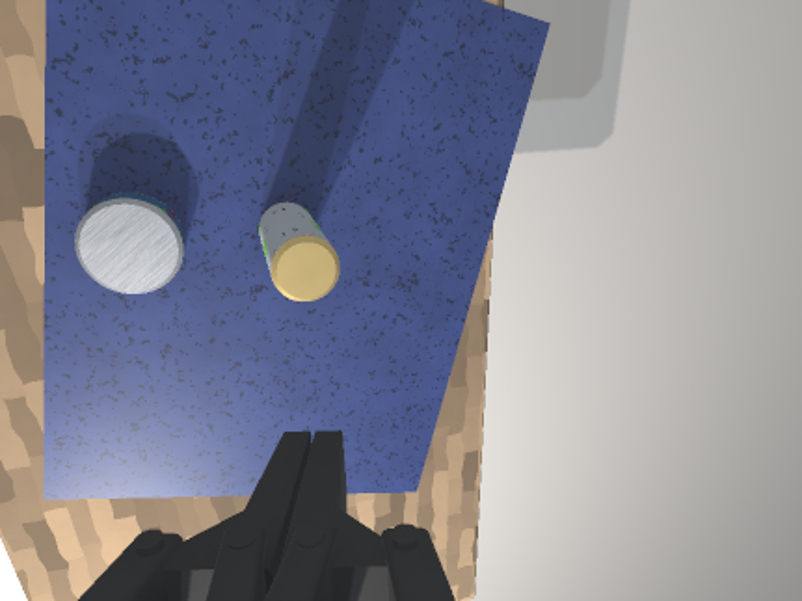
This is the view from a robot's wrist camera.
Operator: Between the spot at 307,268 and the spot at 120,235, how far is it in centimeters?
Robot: 17.4 cm
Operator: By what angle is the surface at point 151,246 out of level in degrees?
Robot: 0°
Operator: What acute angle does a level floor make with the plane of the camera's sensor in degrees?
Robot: 28°
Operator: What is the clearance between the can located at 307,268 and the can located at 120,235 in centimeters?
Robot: 6.7 cm
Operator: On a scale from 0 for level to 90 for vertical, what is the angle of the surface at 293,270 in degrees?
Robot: 0°
